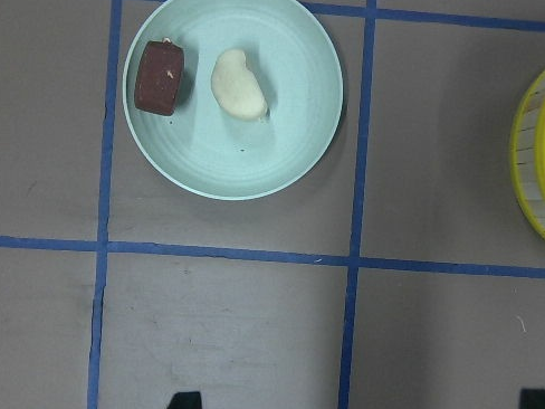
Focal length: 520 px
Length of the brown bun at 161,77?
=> It's about 2.5 in long.
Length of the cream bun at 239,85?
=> It's about 2.5 in long.
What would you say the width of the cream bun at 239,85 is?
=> It's about 1.6 in across.
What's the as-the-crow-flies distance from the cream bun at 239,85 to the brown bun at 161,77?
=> I'd say 2.7 in.
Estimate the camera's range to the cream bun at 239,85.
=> I'd estimate 17.8 in.
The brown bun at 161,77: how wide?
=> Probably around 1.4 in.
